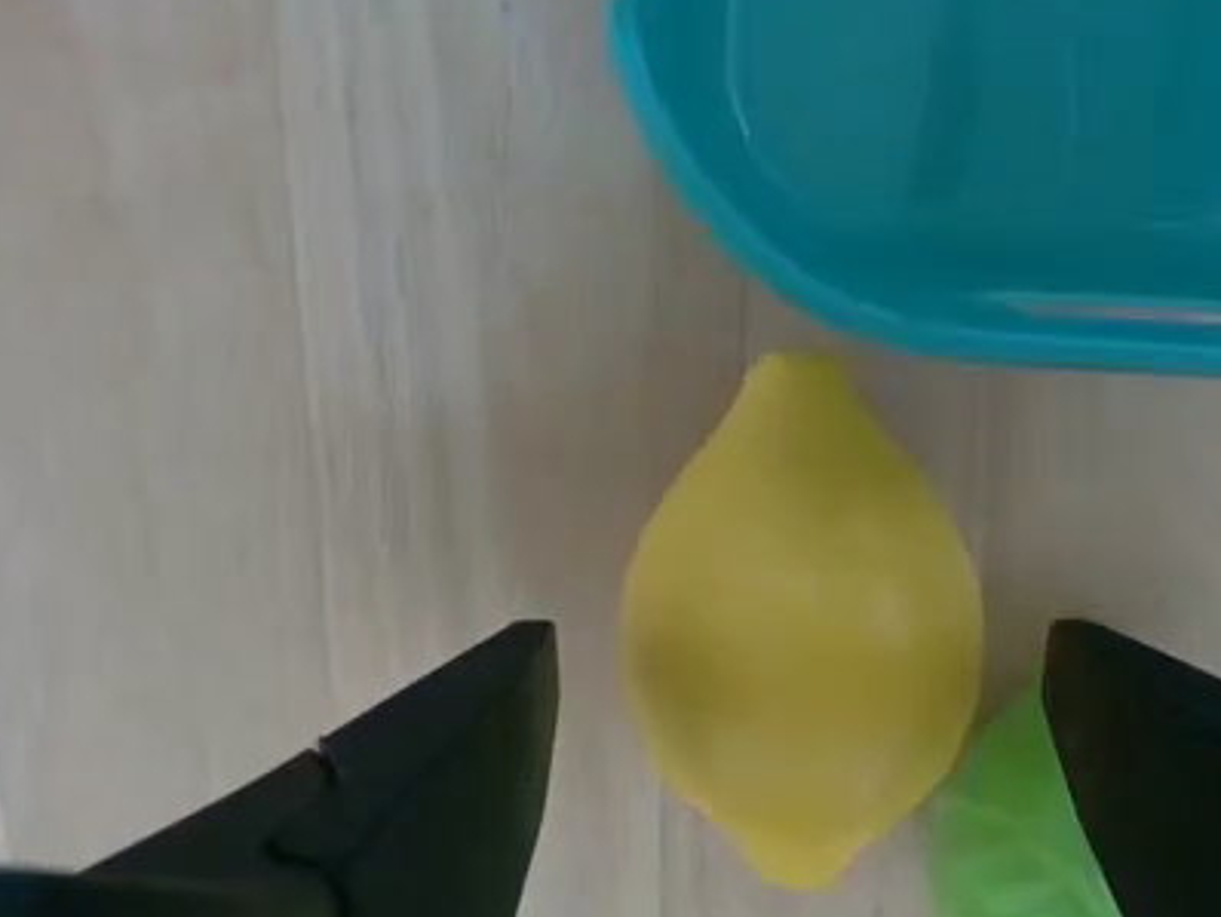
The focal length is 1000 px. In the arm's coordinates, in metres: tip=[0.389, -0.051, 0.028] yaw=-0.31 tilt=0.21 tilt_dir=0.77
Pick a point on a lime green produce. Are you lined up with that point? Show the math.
Lime green produce: pixel (1029, 915)
Where the gripper would land: (800, 653)
Error right in the picture ~ 0.030 m
Error up in the picture ~ -0.035 m
Picture right, in the arm's axes = (cos(yaw), sin(yaw)) = (cos(-0.31), sin(-0.31)) = (0.952, -0.305)
Picture up, in the arm's axes = (-sin(yaw), cos(yaw)) = (0.305, 0.952)
Move = error right * picture right + error up * picture up = 0.030 * (0.952, -0.305) + (-0.035) * (0.305, 0.952) = (0.018, -0.042) m
Goal = tip + move = (0.389, -0.051) + (0.018, -0.042) = (0.407, -0.093) m
Distance to move = sqrt(0.018**2 + (-0.042)**2) = 0.046 m
Lined up (within 0.02 m)? 0.046 >= 0.02, so no
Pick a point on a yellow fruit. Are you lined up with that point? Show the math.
Yellow fruit: pixel (805, 611)
Where the gripper would land: (800, 653)
Error right in the picture ~ 0.001 m
Error up in the picture ~ 0.006 m
Picture right, in the arm's axes = (cos(yaw), sin(yaw)) = (cos(-0.31), sin(-0.31)) = (0.952, -0.305)
Picture up, in the arm's axes = (-sin(yaw), cos(yaw)) = (0.305, 0.952)
Move = error right * picture right + error up * picture up = 0.001 * (0.952, -0.305) + 0.006 * (0.305, 0.952) = (0.003, 0.005) m
Goal = tip + move = (0.389, -0.051) + (0.003, 0.005) = (0.392, -0.046) m
Distance to move = sqrt(0.003**2 + 0.005**2) = 0.006 m
Lined up (within 0.02 m)? 0.006 < 0.02, so yes
